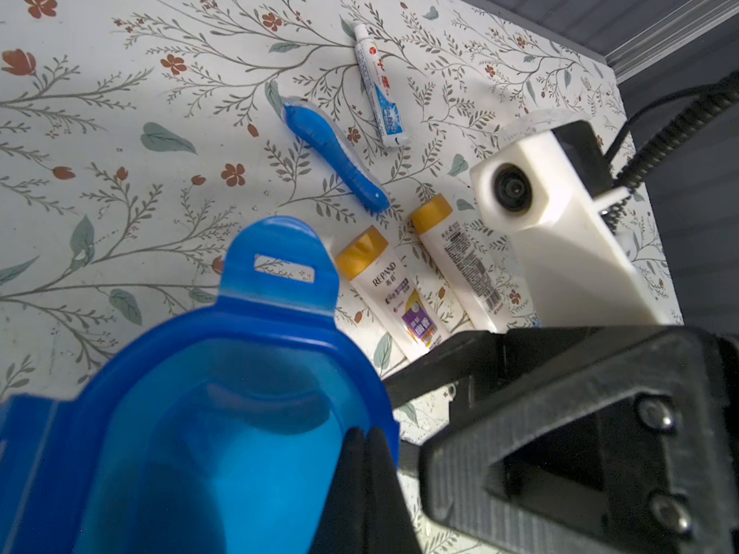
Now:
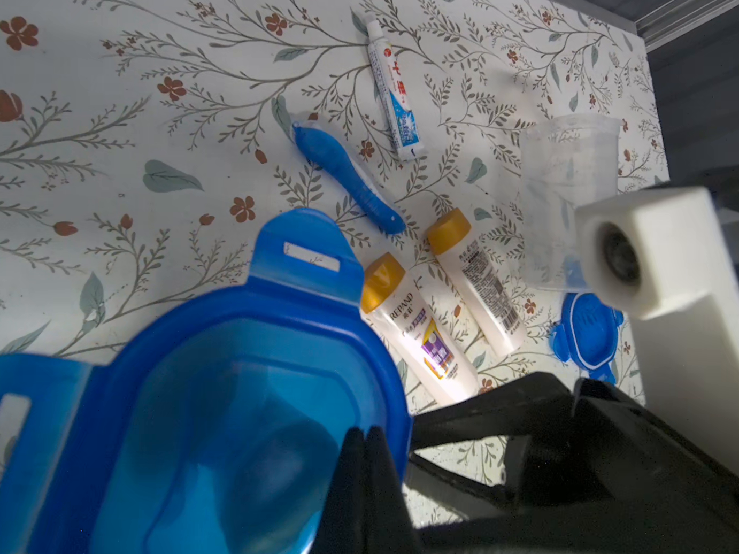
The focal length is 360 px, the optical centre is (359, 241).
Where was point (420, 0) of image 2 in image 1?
[403, 16]
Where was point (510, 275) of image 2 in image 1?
[494, 265]
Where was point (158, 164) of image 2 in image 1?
[155, 126]
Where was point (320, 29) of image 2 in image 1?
[311, 30]
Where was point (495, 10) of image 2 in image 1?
[473, 31]
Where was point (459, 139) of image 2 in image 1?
[441, 136]
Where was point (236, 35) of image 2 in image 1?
[235, 27]
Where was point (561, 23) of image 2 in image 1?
[534, 48]
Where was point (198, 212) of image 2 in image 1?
[191, 172]
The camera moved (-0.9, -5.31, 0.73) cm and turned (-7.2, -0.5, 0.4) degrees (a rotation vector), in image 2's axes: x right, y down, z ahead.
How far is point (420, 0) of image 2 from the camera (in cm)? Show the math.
Match in image 1: (403, 16)
Lens distortion: small, but non-square pixels can throw off triangulation
Depth by eye ≈ 33.0 cm
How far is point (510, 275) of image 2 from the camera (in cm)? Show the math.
Match in image 1: (494, 265)
Lens distortion: small
Without the rotation = (494, 265) rotated by (7.2, 0.5, -0.4) degrees = (498, 219)
Shift in y = 219 - 275 = -56 px
Pixels from centre = 219 - 241 = -22 px
Depth = (focal length · move down - pixels from centre · move ahead) / shift = (360 · (-5.31) - (-22) · 0.73) / (-56) = (-1911.6 - (-16.06)) / (-56) = -1895.54 / (-56) = 33.8 cm
